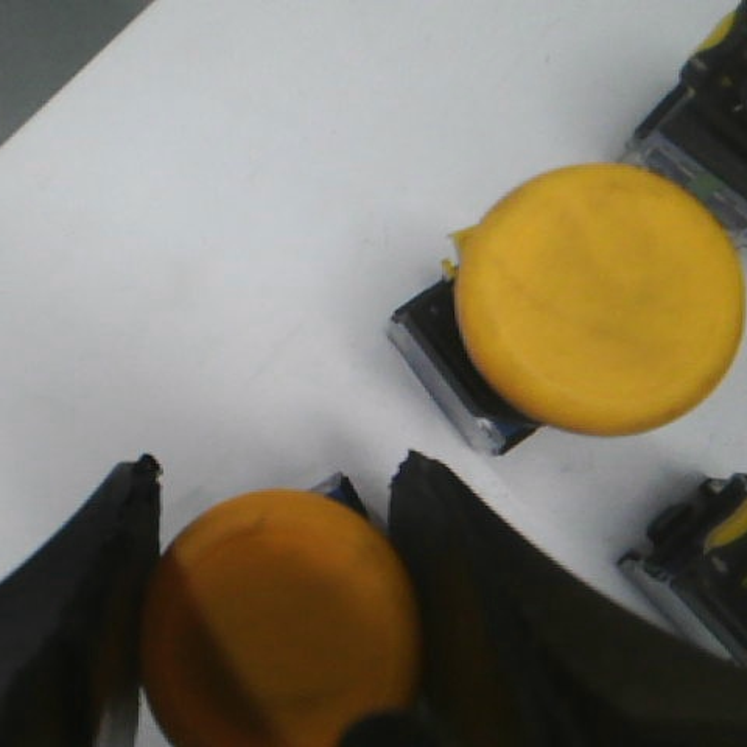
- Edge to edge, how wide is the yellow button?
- Around 1.5 inches.
